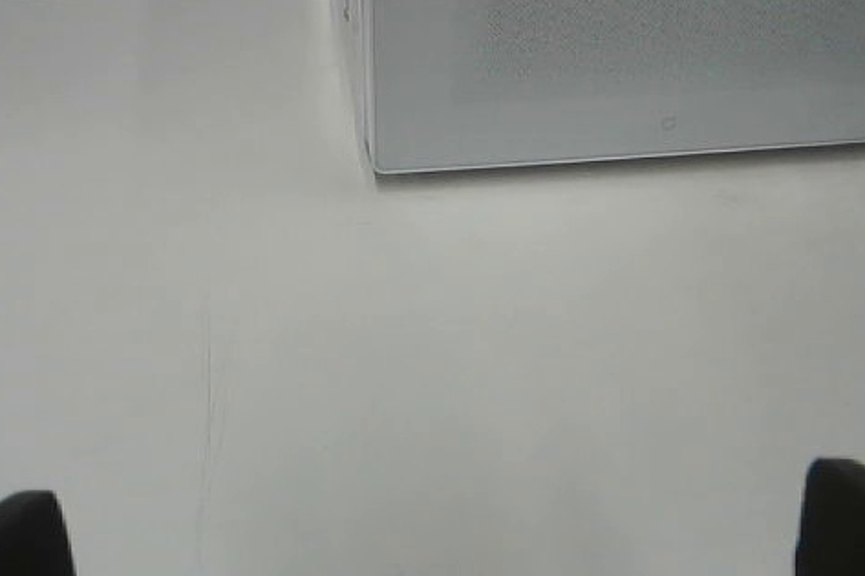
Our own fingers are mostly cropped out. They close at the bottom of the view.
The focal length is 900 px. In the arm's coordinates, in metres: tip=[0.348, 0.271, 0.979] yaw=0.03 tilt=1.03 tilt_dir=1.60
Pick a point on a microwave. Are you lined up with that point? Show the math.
Microwave: at (514, 42)
Going straight down, the gripper lands: below the image
Gap right in the image ≈ 0.042 m
Gap up in the image ≈ 0.343 m
Image right, in the arm's axes = (cos(yaw), sin(yaw)) = (cos(0.03), sin(0.03)) = (1.000, 0.030)
Image up, in the arm's axes = (-sin(yaw), cos(yaw)) = (-0.030, 1.000)
Move = gap right * image right + gap up * image up = 0.042 * (1.000, 0.030) + 0.343 * (-0.030, 1.000) = (0.032, 0.344) m
Target = tip + move = (0.348, 0.271) + (0.032, 0.344) = (0.380, 0.615) m
Length of the move = sqrt(0.032^2 + 0.344^2) = 0.345 m
Lined up (within 0.02 m)? 0.345 >= 0.02, so no
